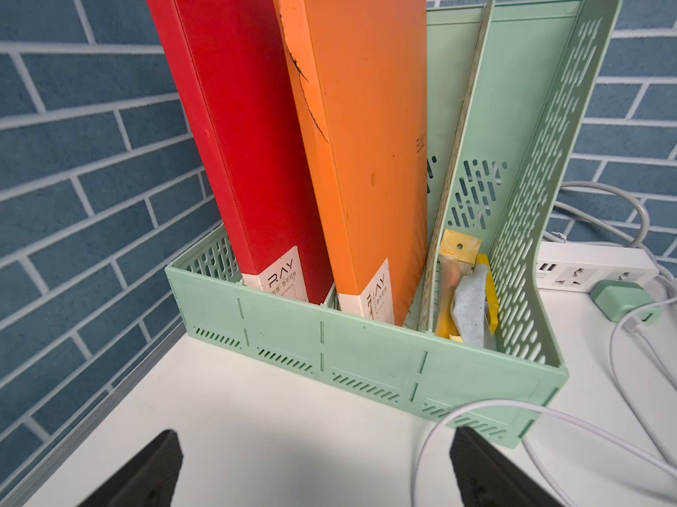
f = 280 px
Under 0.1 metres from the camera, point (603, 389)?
Nope.
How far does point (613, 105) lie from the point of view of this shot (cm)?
About 39.2 centimetres.
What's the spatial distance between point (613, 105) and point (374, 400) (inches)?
About 17.6 inches.
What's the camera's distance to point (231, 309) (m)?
About 0.257 metres.
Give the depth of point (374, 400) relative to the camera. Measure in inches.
About 9.8 inches.
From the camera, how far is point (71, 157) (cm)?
About 23.2 centimetres.
